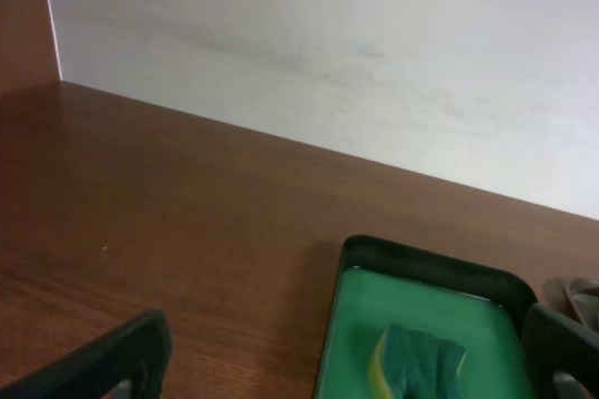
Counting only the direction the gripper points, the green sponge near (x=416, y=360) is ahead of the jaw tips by 4.3 inches.
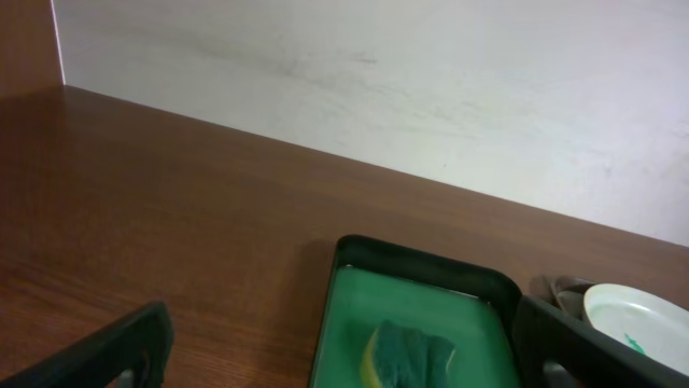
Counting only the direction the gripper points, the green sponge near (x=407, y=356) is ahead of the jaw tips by 4.3 inches.
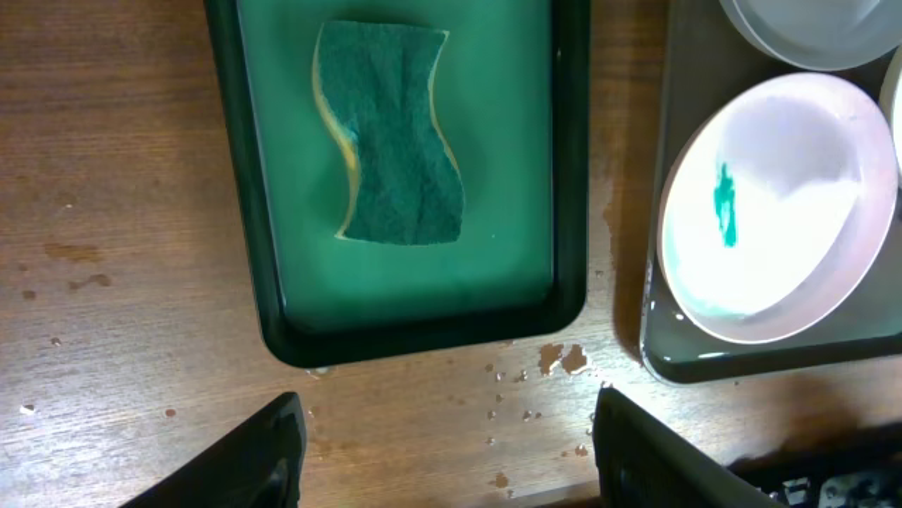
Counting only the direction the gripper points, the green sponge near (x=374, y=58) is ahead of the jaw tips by 7.2 inches.
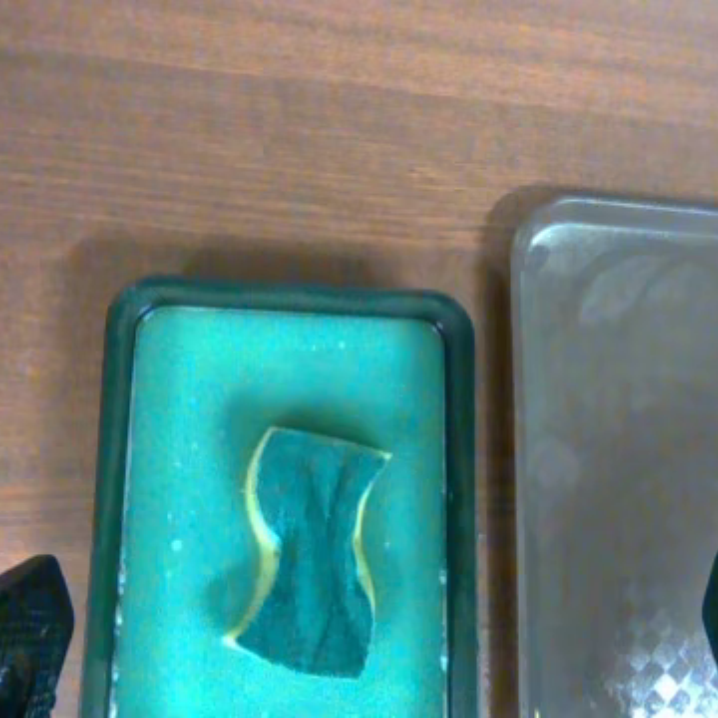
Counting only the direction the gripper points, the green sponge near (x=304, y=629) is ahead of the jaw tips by 6.2 inches.
